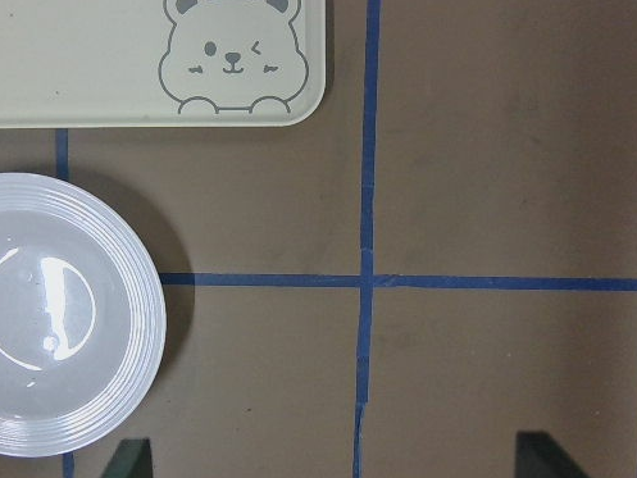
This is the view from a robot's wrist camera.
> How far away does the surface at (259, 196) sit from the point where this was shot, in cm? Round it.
~47 centimeters.
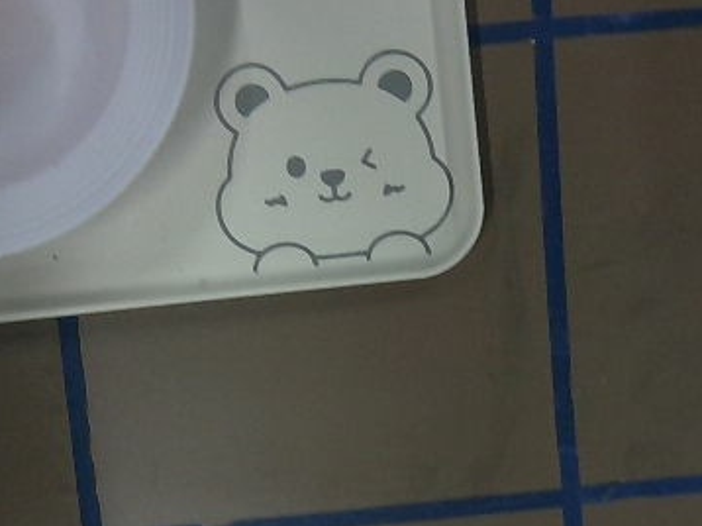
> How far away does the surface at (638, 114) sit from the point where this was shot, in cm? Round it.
~45 centimeters.
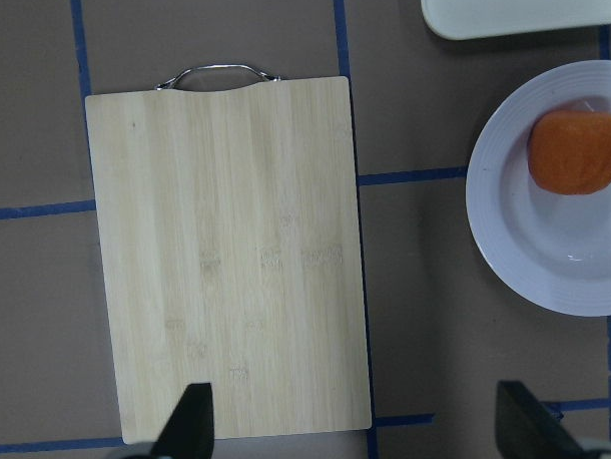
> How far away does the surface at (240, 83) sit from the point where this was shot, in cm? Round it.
~43 centimeters.
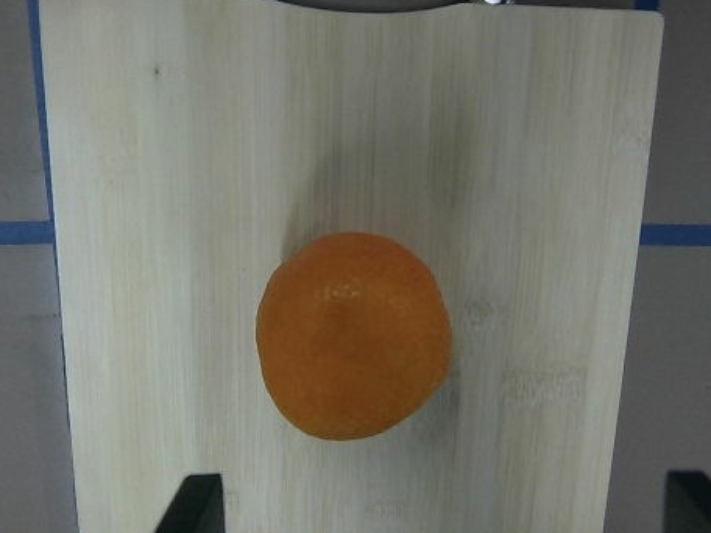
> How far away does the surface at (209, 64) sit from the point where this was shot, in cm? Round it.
~26 centimeters.
